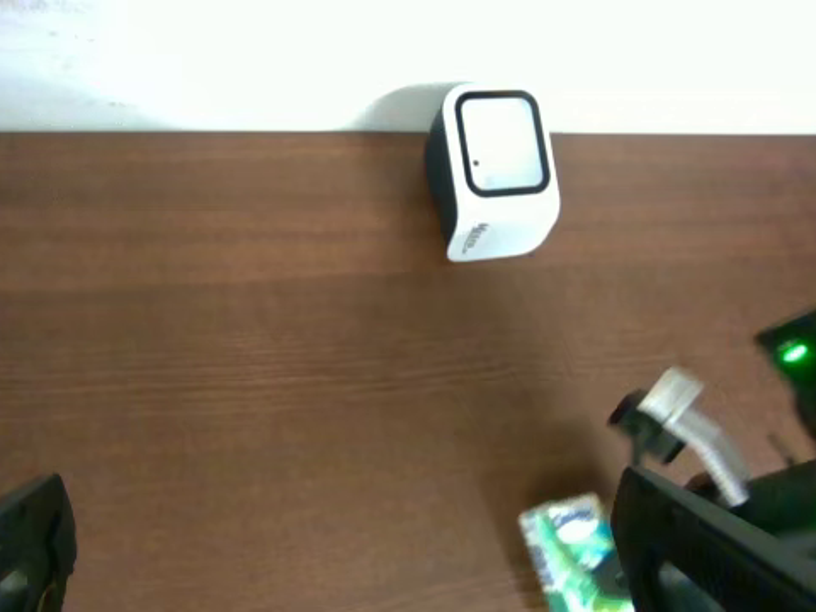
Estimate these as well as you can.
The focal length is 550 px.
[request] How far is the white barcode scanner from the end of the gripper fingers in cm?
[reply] 39.2 cm
